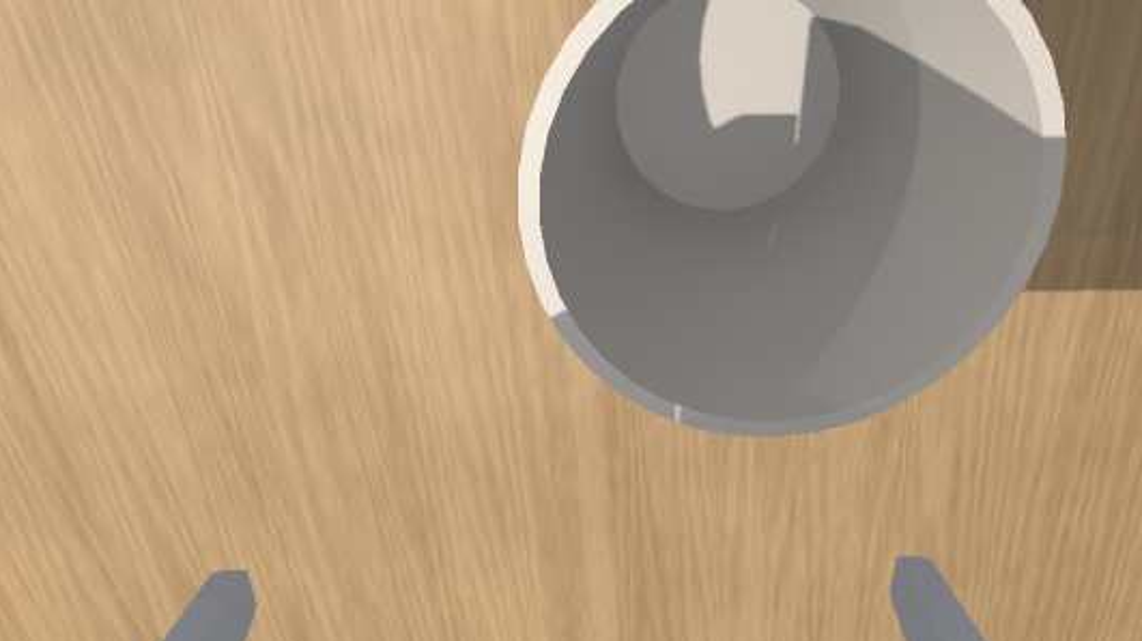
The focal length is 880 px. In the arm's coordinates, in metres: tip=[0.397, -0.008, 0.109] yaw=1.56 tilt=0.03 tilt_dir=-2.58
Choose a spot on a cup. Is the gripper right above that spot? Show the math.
Cup: at (788, 198)
Going straight down, the gripper lands at: (589, 268)
Gap right in the image: about 0.044 m
Gap up in the image: about 0.019 m
Image right, in the arm's axes = (cos(yaw), sin(yaw)) = (cos(1.56), sin(1.56)) = (0.011, 1.000)
Image up, in the arm's axes = (-sin(yaw), cos(yaw)) = (-1.000, 0.011)
Move = gap right * image right + gap up * image up = 0.044 * (0.011, 1.000) + 0.019 * (-1.000, 0.011) = (-0.019, 0.044) m
Goal = tip + move = (0.397, -0.008) + (-0.019, 0.044) = (0.378, 0.036) m
Distance to move = sqrt((-0.019)^2 + 0.044^2) = 0.048 m
Lined up (within 0.02 m)? 0.048 >= 0.02, so no
